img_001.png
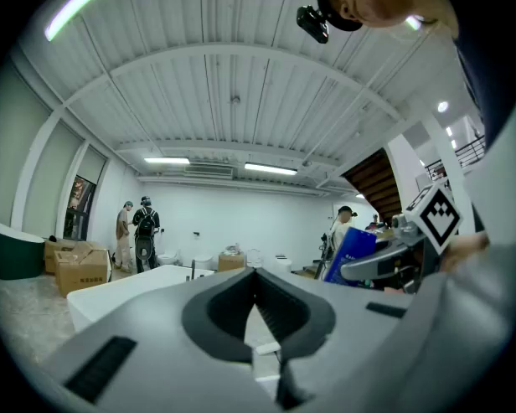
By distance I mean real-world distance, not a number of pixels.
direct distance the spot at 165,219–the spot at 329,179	4.8 m
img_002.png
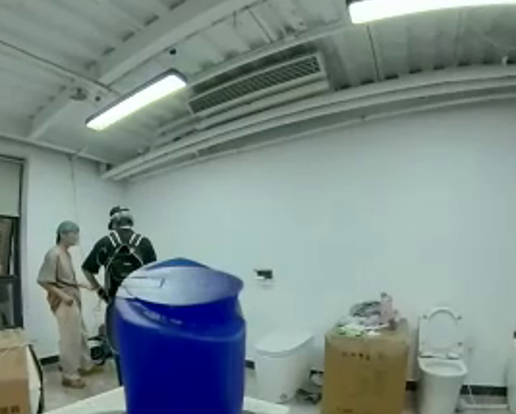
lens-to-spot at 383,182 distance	2.7 m
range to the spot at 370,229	2.7 m
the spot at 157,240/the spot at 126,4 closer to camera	The spot at 126,4
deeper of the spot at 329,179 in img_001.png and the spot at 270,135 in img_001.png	The spot at 329,179 in img_001.png
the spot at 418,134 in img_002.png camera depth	2.6 m
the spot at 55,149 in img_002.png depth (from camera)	3.2 m
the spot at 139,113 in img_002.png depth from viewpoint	3.1 m
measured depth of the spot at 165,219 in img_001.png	3.3 m
